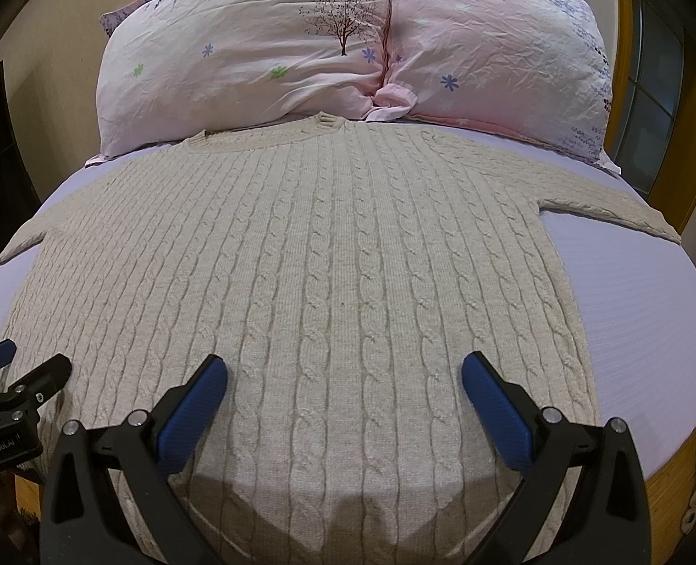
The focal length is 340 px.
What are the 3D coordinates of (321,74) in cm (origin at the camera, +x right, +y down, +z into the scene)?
(-3.3, -25.3, 33.5)

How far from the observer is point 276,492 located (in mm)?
79

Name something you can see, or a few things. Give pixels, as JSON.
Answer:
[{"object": "window", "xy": [654, 100]}]

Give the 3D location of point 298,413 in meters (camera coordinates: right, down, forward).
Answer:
(-0.016, 0.041, 0.096)

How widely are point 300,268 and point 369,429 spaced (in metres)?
0.07

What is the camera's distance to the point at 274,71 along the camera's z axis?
1.054 feet

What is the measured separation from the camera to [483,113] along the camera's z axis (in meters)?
0.35

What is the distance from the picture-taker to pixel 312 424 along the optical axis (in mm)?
93

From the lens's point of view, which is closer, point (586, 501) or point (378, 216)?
point (586, 501)

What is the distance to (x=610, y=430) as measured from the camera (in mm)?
54

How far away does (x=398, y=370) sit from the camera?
0.10 meters

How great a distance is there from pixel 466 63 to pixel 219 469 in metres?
0.44

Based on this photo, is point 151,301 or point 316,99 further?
point 316,99

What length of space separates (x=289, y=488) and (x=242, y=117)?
1.288 feet

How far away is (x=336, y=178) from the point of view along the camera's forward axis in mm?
188

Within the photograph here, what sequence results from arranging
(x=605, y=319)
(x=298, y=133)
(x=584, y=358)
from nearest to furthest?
(x=584, y=358), (x=605, y=319), (x=298, y=133)

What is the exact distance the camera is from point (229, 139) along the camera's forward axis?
325 millimetres

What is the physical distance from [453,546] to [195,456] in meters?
0.08
